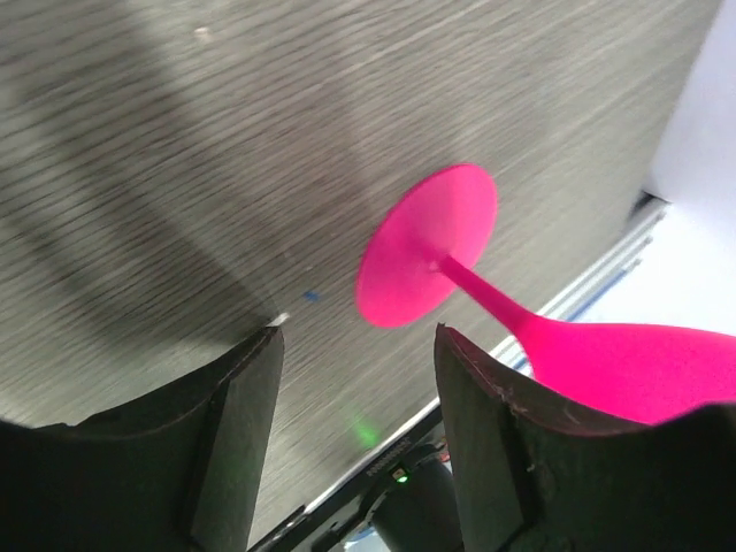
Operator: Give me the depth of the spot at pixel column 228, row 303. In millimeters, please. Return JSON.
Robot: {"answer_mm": 130}
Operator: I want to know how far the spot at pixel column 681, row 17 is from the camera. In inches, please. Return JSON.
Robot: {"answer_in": 8.1}
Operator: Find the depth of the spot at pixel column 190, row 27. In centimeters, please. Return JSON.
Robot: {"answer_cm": 8.3}
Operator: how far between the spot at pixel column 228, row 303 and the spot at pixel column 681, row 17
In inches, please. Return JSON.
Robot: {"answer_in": 9.3}
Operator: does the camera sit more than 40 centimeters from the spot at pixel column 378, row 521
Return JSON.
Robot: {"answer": false}
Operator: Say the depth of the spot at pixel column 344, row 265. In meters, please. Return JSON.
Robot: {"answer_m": 0.154}
